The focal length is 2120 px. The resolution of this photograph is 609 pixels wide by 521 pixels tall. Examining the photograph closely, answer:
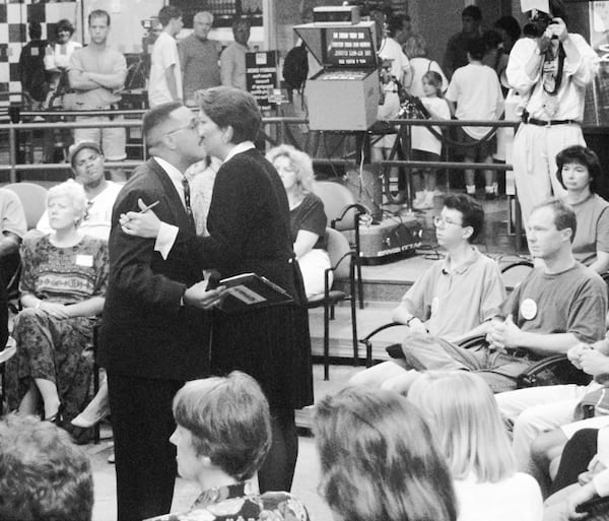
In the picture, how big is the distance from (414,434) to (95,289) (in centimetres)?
577

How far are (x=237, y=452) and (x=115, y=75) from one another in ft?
38.3

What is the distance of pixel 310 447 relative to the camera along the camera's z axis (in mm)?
9695

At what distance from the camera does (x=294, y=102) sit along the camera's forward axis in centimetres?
1633

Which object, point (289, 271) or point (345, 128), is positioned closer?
point (289, 271)

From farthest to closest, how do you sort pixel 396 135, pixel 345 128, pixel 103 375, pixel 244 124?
pixel 396 135 → pixel 345 128 → pixel 103 375 → pixel 244 124

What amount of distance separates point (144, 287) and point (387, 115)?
9473mm

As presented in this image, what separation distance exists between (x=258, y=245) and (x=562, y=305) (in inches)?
70.5

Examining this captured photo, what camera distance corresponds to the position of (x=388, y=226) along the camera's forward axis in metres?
13.3

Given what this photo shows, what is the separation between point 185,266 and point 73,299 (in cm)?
320

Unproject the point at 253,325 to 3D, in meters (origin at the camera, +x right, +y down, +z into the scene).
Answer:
(-0.17, 0.22, 7.07)

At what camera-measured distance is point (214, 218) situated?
22.5 feet

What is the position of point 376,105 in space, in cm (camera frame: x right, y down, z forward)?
(44, -96, 1318)

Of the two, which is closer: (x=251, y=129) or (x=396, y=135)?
(x=251, y=129)

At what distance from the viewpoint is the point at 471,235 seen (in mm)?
9180

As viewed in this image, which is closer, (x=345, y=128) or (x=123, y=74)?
(x=345, y=128)

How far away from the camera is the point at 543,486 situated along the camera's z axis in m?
7.33

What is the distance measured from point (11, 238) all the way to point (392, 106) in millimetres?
5445

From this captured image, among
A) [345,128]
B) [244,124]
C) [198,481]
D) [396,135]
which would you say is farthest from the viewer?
[396,135]

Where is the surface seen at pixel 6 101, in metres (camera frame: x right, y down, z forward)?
(-2.46, -1.32, 17.51)

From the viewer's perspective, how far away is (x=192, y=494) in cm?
884

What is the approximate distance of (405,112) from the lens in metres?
16.2

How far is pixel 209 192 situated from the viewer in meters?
11.2
